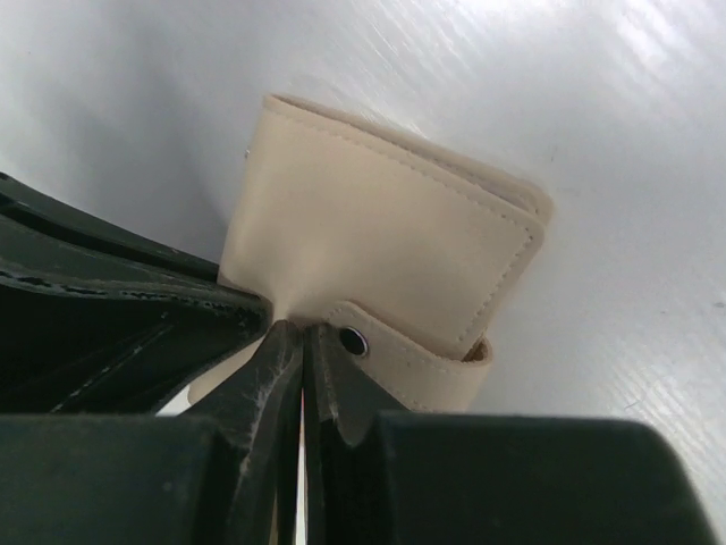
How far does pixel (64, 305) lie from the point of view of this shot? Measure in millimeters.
92
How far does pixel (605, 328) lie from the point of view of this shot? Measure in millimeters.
134
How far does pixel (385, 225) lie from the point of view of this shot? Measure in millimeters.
130
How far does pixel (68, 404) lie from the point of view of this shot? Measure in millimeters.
104
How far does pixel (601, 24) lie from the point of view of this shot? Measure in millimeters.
109
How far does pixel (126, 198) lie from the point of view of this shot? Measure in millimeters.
162
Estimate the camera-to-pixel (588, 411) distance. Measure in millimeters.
144
